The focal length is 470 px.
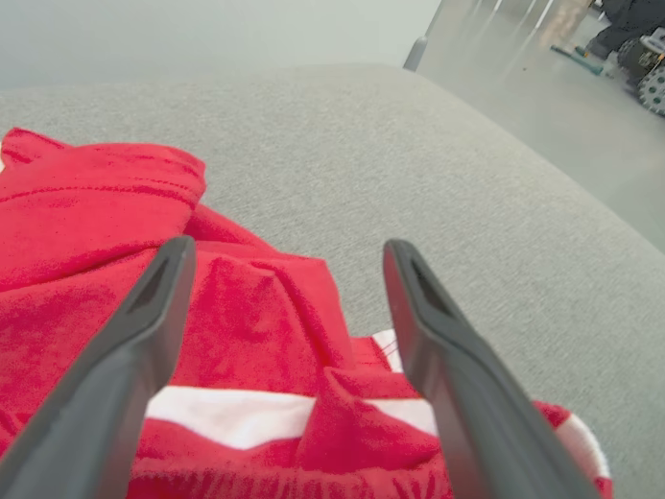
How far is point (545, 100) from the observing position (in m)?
1.993

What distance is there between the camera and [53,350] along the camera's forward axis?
13.4cm

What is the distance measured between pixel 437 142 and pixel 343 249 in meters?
0.217

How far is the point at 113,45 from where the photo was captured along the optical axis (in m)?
0.629

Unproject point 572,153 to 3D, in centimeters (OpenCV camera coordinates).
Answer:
(82.4, -33.7, 171.4)

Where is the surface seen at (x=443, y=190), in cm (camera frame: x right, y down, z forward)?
(9.2, -5.0, 40.8)

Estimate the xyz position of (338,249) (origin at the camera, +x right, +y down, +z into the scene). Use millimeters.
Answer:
(3, -1, 305)

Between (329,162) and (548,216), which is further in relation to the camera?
(548,216)

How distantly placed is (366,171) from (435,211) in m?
0.062

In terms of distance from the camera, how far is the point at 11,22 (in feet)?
1.705

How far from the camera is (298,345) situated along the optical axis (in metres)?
0.167

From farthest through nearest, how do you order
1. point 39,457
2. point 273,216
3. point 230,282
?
point 273,216, point 230,282, point 39,457

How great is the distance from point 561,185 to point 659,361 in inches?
8.00

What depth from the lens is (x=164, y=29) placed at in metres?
0.667

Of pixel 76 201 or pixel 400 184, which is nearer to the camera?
pixel 76 201

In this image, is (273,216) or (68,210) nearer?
(68,210)

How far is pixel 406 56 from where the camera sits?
1150mm

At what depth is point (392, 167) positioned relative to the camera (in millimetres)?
402

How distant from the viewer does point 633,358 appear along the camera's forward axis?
361mm

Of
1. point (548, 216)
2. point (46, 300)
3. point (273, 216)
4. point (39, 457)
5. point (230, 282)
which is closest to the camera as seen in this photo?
point (39, 457)

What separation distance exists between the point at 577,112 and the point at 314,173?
1988 mm

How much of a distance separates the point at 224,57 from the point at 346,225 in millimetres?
591

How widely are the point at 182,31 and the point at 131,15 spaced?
0.290ft
